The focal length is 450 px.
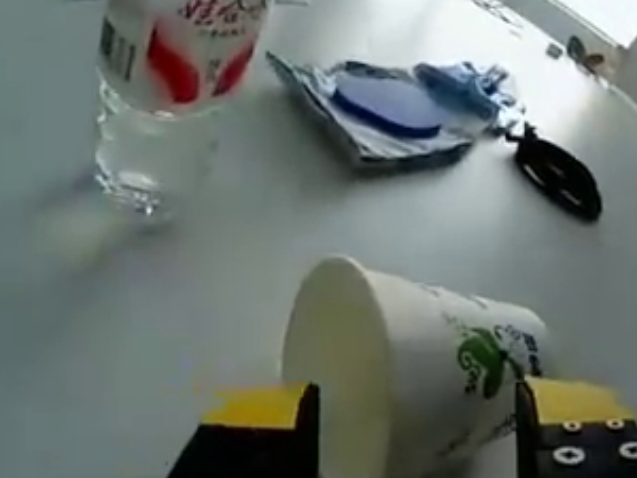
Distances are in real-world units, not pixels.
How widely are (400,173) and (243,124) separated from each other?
0.11 meters

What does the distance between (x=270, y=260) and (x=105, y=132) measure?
90 mm

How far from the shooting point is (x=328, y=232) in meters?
0.23

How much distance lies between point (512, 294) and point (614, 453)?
188mm

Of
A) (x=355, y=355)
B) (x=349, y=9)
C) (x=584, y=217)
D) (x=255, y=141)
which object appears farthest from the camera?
(x=349, y=9)

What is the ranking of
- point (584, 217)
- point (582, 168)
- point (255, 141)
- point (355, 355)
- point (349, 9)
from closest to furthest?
point (355, 355)
point (255, 141)
point (584, 217)
point (582, 168)
point (349, 9)

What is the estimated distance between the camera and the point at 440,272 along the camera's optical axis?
0.780 ft

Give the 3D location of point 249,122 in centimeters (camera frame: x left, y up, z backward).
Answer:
(4.4, 7.0, -26.7)

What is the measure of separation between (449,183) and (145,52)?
0.24 meters

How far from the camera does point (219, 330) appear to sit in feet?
0.55

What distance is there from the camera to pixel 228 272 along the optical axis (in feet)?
0.61

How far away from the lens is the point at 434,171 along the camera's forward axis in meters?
0.32

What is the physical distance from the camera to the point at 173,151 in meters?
0.16

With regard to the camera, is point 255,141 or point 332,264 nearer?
point 332,264

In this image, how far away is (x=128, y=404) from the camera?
133 mm

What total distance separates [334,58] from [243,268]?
273mm

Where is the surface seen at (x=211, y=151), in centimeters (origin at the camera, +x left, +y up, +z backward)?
(4.6, 3.5, -18.3)

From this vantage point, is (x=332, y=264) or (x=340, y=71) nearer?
(x=332, y=264)

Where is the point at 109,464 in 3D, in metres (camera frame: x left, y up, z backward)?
(0.069, -0.070, -0.116)

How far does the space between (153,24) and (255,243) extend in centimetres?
10.9

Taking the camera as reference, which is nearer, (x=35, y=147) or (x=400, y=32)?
(x=35, y=147)

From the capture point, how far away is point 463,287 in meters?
0.23

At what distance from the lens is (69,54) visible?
0.24m
